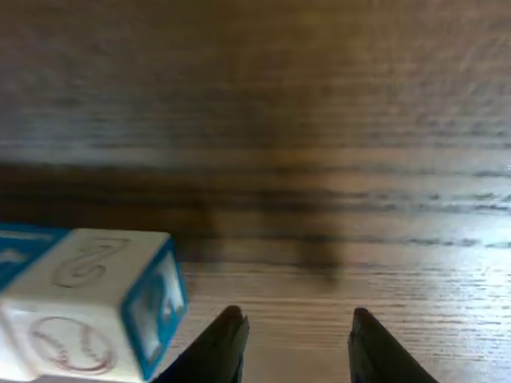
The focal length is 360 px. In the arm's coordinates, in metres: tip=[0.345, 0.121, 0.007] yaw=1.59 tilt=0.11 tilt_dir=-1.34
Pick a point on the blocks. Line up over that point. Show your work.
Blocks: at (69, 316)
Where the gripper would land: (299, 288)
Offset right in the image ~ -0.050 m
Offset up in the image ~ 0.013 m (measured in the arm's xy plane; from this camera angle, the point appears below the landing spot)
Image right, in the arm's axes = (cos(yaw), sin(yaw)) = (cos(1.59), sin(1.59)) = (-0.019, 1.000)
Image up, in the arm's axes = (-sin(yaw), cos(yaw)) = (-1.000, -0.019)
Move = offset right * image right + offset up * image up = -0.050 * (-0.019, 1.000) + 0.013 * (-1.000, -0.019) = (-0.012, -0.050) m
Goal = tip + move = (0.345, 0.121) + (-0.012, -0.050) = (0.333, 0.071) m
Length of the move = sqrt((-0.012)**2 + (-0.050)**2) = 0.051 m
Lined up already (within 0.02 m)? 0.051 >= 0.02, so no
